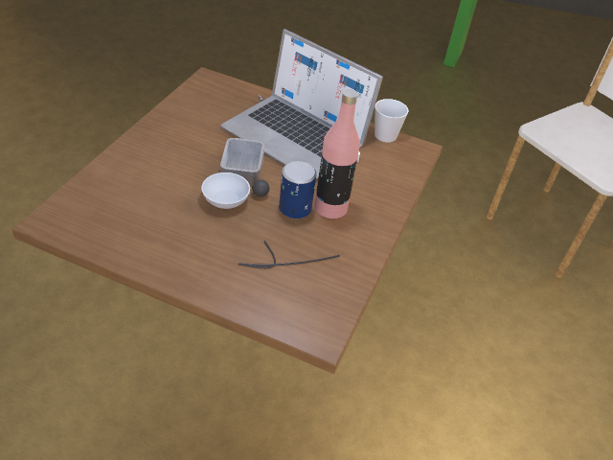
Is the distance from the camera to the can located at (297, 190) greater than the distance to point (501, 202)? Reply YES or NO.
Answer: NO
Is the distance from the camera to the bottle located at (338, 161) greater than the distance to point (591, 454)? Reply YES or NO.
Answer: NO
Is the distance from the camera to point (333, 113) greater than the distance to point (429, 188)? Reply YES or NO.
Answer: NO
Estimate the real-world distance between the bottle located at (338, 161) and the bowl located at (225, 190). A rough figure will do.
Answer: 0.3 meters
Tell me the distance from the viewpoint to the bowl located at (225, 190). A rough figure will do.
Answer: 1.5 meters
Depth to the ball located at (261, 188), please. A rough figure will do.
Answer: 1.4 meters
